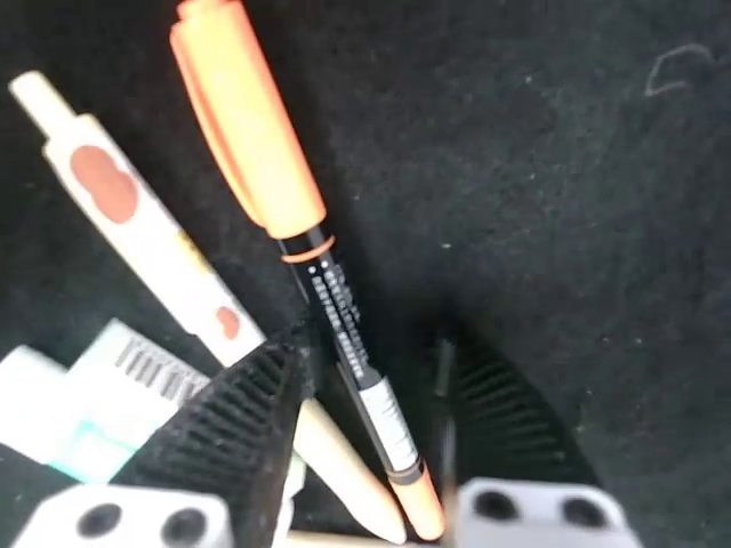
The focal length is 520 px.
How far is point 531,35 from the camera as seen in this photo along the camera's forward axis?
0.282 feet

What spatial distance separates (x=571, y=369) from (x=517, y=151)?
0.176 feet

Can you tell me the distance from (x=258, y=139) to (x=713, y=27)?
76mm

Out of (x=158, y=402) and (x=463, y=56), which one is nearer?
(x=463, y=56)

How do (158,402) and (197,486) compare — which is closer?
(197,486)

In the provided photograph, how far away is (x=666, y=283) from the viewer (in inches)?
4.18

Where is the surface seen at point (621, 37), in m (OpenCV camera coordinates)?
(0.043, -0.038, 0.085)

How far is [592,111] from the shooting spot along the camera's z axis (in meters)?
0.09

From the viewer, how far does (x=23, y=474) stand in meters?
0.15

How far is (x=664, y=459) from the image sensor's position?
130 millimetres

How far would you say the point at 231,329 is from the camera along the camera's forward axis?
115mm

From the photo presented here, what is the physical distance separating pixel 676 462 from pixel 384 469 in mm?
74

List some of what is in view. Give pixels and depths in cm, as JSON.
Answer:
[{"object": "cream pen", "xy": [150, 234], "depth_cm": 10.2}, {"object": "orange pen", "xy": [242, 142], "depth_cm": 8.7}]

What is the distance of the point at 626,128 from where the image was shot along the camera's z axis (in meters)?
0.09

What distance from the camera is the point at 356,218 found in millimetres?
104

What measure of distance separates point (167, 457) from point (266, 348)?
0.096 feet

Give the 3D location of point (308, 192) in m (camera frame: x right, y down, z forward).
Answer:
(-0.009, -0.014, 0.095)
